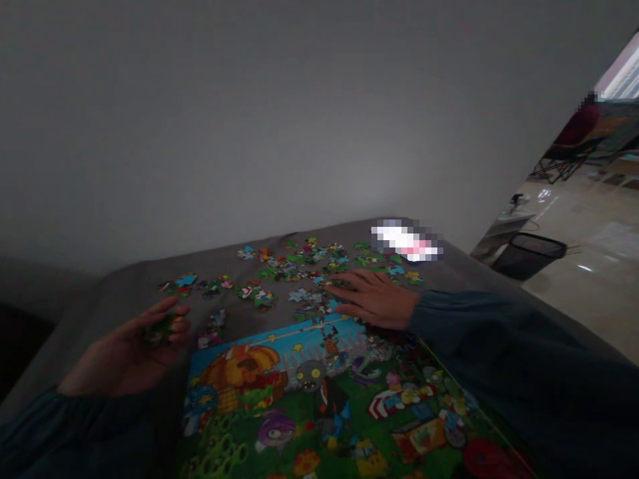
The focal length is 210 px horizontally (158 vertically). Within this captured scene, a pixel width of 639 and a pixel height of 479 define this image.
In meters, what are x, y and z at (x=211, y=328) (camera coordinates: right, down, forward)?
(-0.155, 0.170, 0.311)

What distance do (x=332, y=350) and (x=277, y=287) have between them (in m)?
0.157

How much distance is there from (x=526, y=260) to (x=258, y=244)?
152.5 centimetres

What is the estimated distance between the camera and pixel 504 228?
4.108ft

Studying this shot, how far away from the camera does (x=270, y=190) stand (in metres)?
0.523

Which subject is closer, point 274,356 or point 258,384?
point 258,384

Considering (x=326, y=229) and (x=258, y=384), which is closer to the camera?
(x=258, y=384)

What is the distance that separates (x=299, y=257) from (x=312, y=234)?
0.101m

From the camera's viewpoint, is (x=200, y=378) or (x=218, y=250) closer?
(x=200, y=378)

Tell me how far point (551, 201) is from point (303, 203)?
4674mm

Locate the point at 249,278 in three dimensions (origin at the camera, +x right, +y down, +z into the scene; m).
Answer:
(-0.129, 0.096, 0.396)

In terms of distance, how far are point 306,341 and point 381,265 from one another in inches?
8.61

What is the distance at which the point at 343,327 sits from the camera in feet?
0.990

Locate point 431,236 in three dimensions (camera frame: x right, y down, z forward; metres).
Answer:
(0.244, -0.010, 0.456)

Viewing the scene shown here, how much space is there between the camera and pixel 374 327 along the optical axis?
29.8 cm

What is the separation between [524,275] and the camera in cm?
120.9

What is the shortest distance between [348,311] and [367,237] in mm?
246

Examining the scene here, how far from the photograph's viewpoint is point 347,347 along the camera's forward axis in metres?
0.276

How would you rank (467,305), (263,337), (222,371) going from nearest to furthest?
(467,305)
(222,371)
(263,337)

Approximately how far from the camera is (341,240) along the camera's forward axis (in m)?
0.486

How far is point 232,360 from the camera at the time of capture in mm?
269

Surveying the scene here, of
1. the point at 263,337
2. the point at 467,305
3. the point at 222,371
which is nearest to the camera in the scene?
the point at 467,305

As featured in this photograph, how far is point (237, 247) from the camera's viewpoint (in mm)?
489
